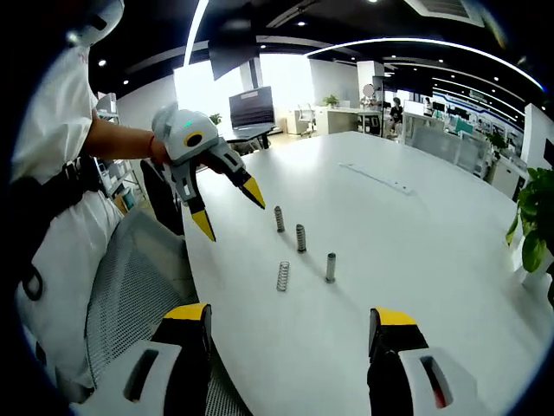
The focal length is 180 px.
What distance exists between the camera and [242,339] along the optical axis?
21.2 centimetres

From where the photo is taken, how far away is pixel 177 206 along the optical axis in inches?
40.71

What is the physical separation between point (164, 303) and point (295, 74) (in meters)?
5.380

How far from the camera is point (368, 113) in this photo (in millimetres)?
3126

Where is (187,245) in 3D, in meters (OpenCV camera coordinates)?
(-0.226, 0.055, 0.379)

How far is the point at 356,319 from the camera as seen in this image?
0.217m

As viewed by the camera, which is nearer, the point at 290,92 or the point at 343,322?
the point at 343,322

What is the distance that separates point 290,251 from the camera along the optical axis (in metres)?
0.337

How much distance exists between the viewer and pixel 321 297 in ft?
0.835

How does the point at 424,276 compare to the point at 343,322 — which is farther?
the point at 424,276

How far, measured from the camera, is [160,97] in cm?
256.6

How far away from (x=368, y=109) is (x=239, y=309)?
4.775 metres

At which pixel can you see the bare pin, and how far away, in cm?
(329, 268), 25.7 cm

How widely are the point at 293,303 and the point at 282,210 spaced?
9.68 inches

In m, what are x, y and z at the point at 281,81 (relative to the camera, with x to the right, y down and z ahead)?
(-0.091, -3.600, 3.732)

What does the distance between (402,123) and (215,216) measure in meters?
4.576

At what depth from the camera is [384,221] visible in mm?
370

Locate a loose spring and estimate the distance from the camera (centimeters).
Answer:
(283, 276), 29.4 centimeters

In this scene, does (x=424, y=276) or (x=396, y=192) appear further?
(x=396, y=192)
